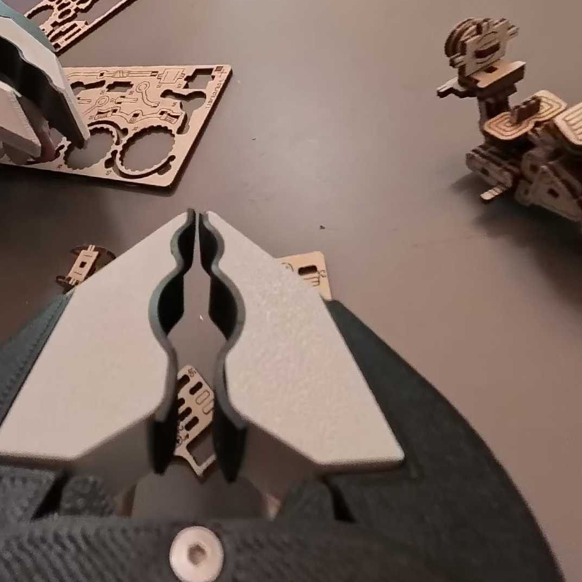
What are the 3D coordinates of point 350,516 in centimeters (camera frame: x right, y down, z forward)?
(0.7, 2.9, 6.4)

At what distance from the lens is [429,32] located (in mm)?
229

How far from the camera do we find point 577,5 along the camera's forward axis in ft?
0.72

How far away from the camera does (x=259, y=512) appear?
150mm

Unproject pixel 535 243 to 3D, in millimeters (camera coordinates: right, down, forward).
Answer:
(82, -18, 175)

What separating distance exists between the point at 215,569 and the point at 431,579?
2.4 cm

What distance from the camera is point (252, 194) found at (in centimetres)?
20.5

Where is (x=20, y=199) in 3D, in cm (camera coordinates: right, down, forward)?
(-16.4, -5.5, 23.2)

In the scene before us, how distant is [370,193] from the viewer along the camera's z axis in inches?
7.69

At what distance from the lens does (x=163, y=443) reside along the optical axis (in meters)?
0.07

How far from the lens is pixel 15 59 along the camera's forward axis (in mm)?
172

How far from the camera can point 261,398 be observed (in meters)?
0.07

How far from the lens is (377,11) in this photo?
24.3 cm
